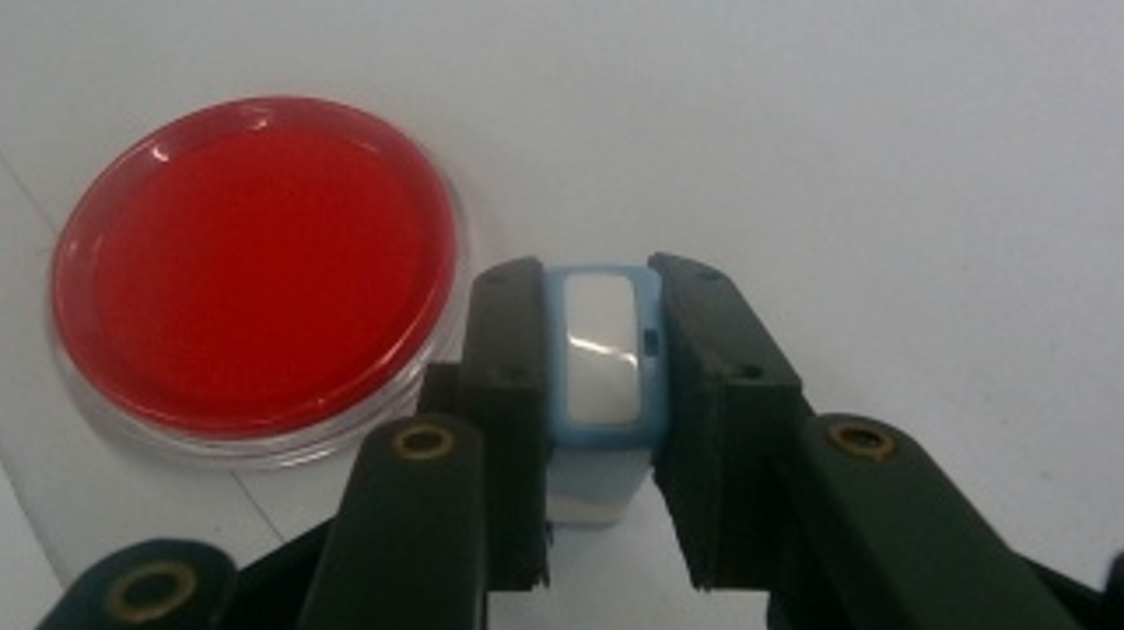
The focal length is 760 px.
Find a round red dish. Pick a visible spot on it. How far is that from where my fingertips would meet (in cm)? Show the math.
Where the fingertips would meet: at (587, 323), depth ≈ 11.2 cm
Round red dish: at (257, 267), depth ≈ 14.5 cm
Forward = object depth - fingertip depth = 14.5 - 11.2 = 3.3 cm
Right of the fingertips ≈ -6.0 cm
Down from the fingertips ≈ -0.9 cm
Total distance = sqrt(forward^2 + right^2 + down^2) = sqrt(3.3^2 + (-6.0)^2 + (-0.9)^2) = 6.9 cm
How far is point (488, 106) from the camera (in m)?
0.18
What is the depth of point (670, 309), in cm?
8.9
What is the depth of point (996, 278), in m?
0.16
